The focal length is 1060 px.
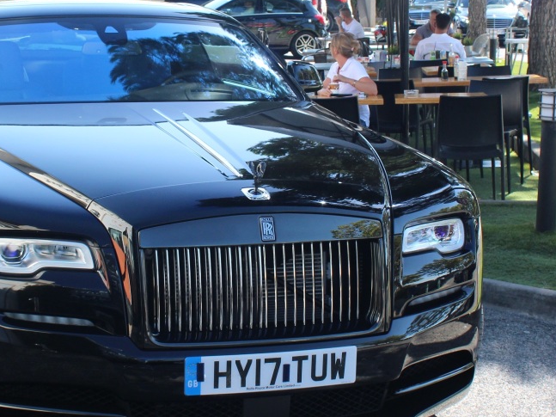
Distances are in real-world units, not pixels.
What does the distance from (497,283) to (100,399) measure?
3.21 m

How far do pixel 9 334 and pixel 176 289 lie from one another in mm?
536

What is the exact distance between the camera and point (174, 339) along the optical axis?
3.31 meters

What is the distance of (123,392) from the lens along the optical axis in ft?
10.6

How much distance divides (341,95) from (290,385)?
552 centimetres

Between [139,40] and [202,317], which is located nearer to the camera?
[202,317]

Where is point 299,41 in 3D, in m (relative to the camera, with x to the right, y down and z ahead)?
(0.50, -3.90, 24.70)

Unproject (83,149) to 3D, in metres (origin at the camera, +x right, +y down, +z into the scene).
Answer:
(-0.72, -0.22, 3.90)

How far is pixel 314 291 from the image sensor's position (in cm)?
345

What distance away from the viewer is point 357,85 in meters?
8.86

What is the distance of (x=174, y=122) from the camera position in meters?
4.36

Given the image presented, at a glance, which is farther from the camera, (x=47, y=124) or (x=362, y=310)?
(x=47, y=124)

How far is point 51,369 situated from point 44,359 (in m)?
0.04

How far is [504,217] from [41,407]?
5.27m

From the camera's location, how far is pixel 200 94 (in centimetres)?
495

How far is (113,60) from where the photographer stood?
16.4 feet

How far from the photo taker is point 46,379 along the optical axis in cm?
325

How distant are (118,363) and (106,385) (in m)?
0.08

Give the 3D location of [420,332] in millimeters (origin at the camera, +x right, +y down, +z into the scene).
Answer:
(472, 411, 3588)

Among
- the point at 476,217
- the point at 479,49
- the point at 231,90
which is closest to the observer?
the point at 476,217

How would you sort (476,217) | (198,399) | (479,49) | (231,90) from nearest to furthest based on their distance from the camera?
(198,399) → (476,217) → (231,90) → (479,49)

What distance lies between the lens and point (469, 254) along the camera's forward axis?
383 cm

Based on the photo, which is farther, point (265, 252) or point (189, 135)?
point (189, 135)
